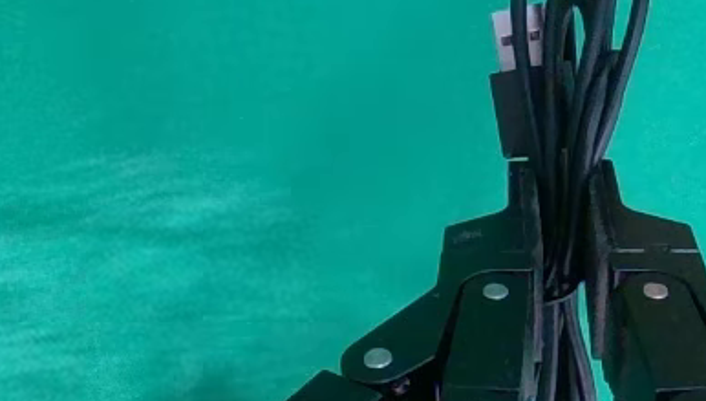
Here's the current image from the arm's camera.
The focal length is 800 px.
Operator: which of pixel (310, 319) and pixel (412, 385) does the camera see from farther away
Robot: Pixel (310, 319).
Operator: Distance of pixel (53, 205) from the lens? Round it.
Robot: About 26 centimeters.
Operator: Give me the range from the camera to pixel (673, 28). Round it.
Robot: About 28 centimeters.
Operator: what depth is pixel (194, 75) at
Round it.
Robot: About 26 centimeters.
Operator: Report the depth value at pixel (308, 145). Round it.
Robot: About 27 centimeters.
